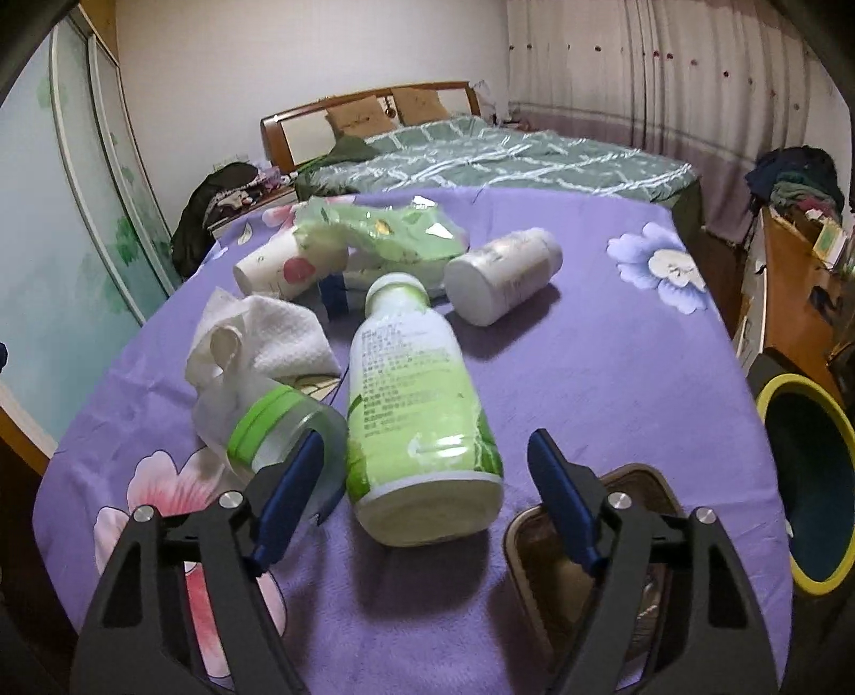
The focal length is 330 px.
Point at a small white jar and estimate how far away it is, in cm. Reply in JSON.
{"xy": [497, 276], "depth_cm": 18.2}
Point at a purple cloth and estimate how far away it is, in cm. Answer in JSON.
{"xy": [624, 377], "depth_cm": 16.2}
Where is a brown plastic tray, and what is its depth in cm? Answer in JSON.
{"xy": [553, 587], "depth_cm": 9.4}
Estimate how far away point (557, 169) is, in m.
1.037
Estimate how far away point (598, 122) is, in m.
2.051
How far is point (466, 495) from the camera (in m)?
0.088
